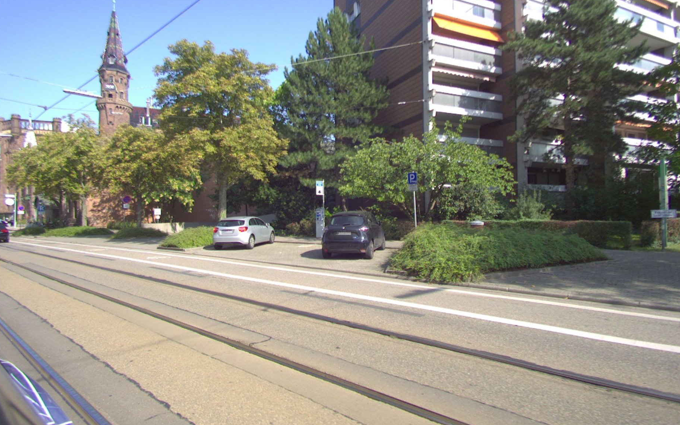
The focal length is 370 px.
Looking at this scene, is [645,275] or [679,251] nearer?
[645,275]

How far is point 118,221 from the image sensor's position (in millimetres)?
46061

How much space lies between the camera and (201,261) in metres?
13.1

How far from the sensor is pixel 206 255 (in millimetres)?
15175

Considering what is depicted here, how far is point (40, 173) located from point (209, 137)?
24.1 m

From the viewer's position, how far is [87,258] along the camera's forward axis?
574 inches

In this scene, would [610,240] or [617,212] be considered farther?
[617,212]

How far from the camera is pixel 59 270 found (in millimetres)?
10852

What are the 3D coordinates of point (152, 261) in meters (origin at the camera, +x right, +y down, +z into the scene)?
(-6.65, 1.70, 12.97)

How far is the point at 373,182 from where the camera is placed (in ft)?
65.6

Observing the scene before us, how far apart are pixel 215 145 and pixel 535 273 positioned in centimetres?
1682

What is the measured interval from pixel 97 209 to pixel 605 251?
51150mm

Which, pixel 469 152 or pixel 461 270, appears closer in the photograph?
pixel 461 270

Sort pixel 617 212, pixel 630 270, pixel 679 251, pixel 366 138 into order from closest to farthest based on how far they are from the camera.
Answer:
pixel 630 270
pixel 679 251
pixel 617 212
pixel 366 138

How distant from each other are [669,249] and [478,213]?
7.94 metres

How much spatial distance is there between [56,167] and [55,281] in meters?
30.2

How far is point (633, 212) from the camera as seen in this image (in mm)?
17492

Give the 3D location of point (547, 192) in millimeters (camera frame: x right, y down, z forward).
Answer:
(10743, -1029, 19561)

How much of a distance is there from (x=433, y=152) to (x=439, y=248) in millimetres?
9358

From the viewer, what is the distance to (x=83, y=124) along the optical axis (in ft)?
118

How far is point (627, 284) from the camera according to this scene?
7.47 meters

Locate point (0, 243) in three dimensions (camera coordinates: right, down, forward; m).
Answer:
(-21.99, 1.97, 23.34)

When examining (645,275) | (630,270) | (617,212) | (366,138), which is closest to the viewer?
(645,275)
